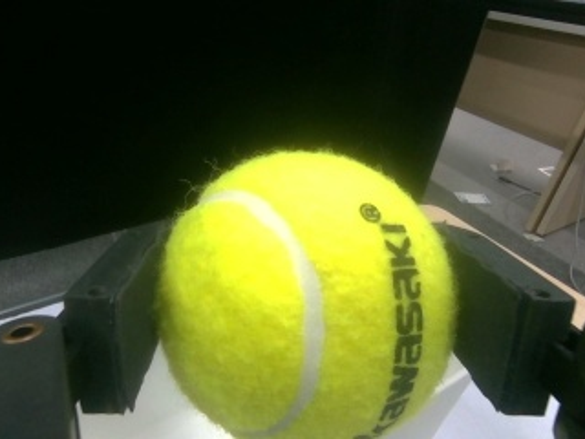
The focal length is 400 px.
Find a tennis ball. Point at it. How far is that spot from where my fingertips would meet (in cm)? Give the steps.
Where the fingertips would meet: pixel (293, 242), depth ≈ 11.2 cm
Tennis ball: pixel (304, 302), depth ≈ 6.4 cm
Forward = object depth - fingertip depth = 6.4 - 11.2 = -4.8 cm
Right of the fingertips ≈ -0.2 cm
Down from the fingertips ≈ 0.7 cm
Straight-line distance = √(forward² + right² + down²) = √((-4.8)² + (-0.2)² + 0.7²) = 4.9 cm
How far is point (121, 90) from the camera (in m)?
0.926
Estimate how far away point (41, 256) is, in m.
1.313
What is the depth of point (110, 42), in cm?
85.4
